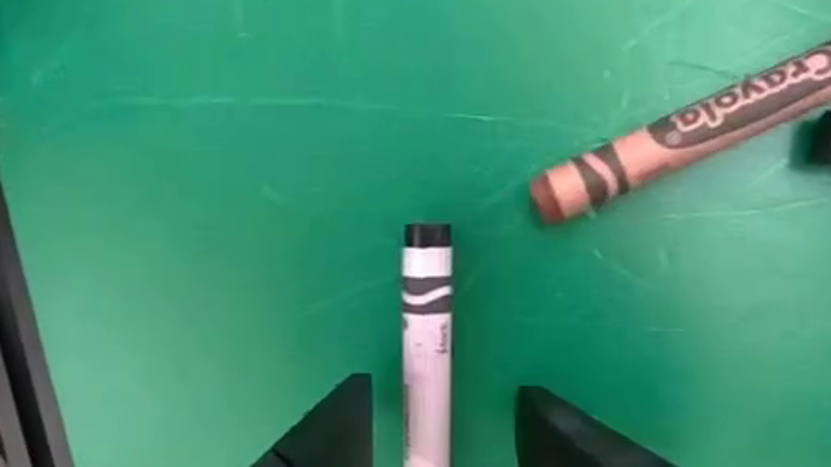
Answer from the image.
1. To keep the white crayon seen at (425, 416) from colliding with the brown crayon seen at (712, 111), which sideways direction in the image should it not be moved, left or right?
Right.
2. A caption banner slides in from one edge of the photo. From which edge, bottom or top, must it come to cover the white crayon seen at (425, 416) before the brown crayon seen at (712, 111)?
Bottom.
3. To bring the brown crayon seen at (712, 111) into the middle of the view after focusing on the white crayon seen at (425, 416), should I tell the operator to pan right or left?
Right.
